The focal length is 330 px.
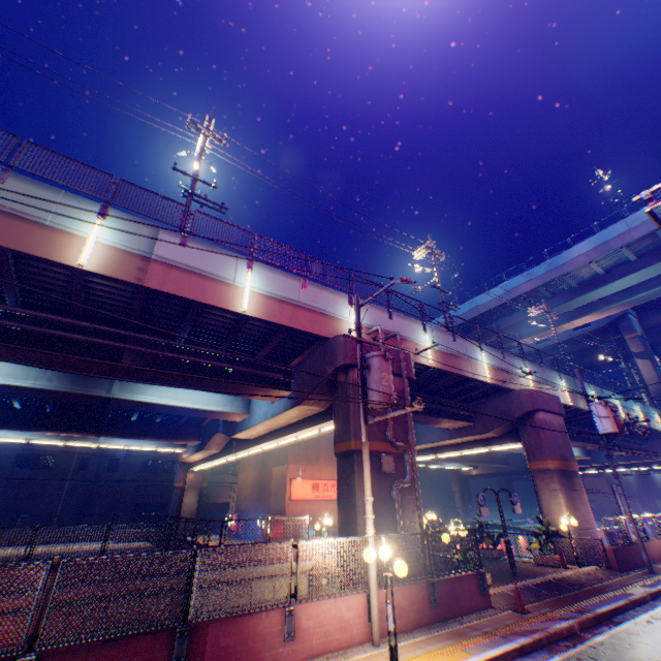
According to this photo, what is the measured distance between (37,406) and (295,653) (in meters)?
25.7

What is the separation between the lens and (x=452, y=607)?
9.75 meters

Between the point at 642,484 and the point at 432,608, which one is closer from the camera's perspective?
the point at 432,608

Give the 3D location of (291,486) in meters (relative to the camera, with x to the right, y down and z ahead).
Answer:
(-3.20, 12.92, 27.28)

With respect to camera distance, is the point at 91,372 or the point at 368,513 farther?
the point at 91,372

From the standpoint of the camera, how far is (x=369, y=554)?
740 centimetres

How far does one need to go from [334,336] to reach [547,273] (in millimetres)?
33554

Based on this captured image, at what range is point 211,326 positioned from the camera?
531 inches

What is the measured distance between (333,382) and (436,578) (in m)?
7.32

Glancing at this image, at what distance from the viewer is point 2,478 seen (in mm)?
35469

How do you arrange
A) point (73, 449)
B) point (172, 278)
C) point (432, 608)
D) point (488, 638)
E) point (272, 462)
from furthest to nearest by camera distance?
point (73, 449), point (272, 462), point (172, 278), point (432, 608), point (488, 638)

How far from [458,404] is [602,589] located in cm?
1105

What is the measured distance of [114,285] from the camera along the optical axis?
433 inches

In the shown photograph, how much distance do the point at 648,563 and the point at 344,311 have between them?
1833 cm

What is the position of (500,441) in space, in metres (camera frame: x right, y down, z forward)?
(11.51, 7.52, 22.39)

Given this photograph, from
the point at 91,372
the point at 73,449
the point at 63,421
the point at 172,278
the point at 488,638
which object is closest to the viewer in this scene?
the point at 488,638

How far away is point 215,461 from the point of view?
29203mm

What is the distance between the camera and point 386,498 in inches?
463

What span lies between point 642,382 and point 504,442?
1310 inches

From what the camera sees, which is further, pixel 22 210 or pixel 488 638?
pixel 22 210

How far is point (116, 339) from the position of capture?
12703 millimetres

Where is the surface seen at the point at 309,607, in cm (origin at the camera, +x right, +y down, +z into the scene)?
(-49, 641, 764)

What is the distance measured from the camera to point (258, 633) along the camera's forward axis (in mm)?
6922
